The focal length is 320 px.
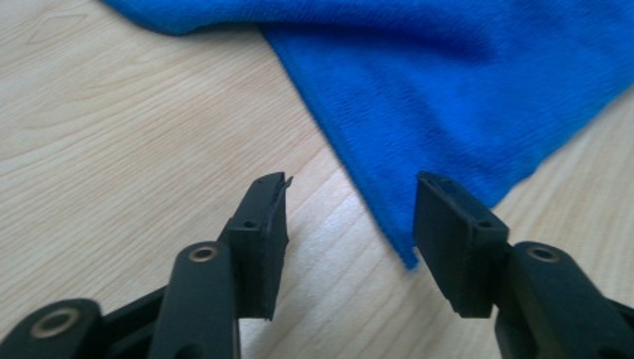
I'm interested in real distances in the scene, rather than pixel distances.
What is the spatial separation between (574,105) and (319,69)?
117mm

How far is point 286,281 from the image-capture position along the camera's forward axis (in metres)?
0.112

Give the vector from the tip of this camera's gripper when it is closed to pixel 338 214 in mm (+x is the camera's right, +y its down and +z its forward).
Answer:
(-2, 7, 11)

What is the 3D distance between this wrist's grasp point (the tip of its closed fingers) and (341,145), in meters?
0.030

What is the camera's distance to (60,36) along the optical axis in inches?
6.55

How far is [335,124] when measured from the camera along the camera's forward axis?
140mm

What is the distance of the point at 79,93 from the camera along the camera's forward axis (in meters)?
0.149

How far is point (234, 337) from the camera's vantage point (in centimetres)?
4.9

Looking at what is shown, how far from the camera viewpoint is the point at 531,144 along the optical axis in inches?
5.34

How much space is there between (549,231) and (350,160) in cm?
7.9

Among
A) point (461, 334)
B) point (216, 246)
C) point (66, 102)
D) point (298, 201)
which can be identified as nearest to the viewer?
point (216, 246)

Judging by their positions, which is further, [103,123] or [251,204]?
[103,123]

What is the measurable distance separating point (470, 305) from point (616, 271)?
81mm

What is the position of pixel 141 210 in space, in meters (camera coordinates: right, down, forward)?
(-0.067, 0.012, 0.124)

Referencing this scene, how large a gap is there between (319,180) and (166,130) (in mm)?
70

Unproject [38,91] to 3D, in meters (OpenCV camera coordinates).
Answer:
(-0.129, -0.040, 0.149)

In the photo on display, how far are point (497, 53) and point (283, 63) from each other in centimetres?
10.3

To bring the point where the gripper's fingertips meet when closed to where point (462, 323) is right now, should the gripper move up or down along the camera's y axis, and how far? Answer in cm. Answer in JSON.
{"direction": "down", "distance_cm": 4.1}

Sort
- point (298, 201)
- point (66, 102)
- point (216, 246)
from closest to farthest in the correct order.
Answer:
1. point (216, 246)
2. point (298, 201)
3. point (66, 102)

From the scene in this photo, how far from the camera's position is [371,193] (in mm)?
125

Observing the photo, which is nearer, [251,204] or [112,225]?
[251,204]

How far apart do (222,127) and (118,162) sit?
0.044 m

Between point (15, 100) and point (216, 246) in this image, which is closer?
point (216, 246)

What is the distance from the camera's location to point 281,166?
0.133 m

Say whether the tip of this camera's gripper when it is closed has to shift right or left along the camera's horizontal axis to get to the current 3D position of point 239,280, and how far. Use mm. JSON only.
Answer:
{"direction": "left", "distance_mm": 28}

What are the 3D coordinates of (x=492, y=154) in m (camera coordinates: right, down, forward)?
(0.073, -0.010, 0.133)

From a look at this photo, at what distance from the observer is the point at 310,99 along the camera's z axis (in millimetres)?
146
